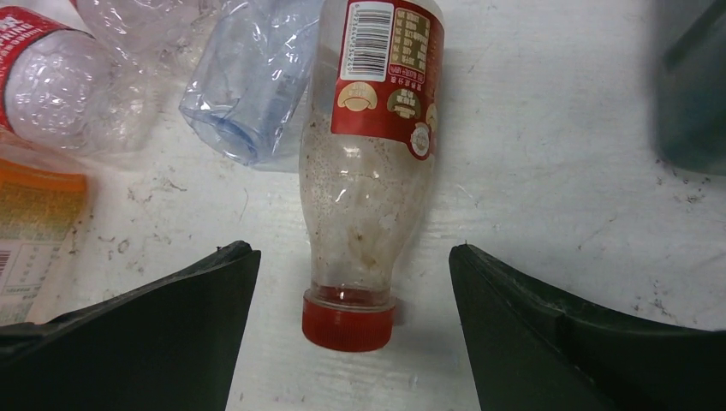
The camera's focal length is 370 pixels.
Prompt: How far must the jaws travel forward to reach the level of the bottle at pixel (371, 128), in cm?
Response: about 3.1 cm

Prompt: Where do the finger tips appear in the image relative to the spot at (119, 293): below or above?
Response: above

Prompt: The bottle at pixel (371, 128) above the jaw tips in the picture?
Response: yes

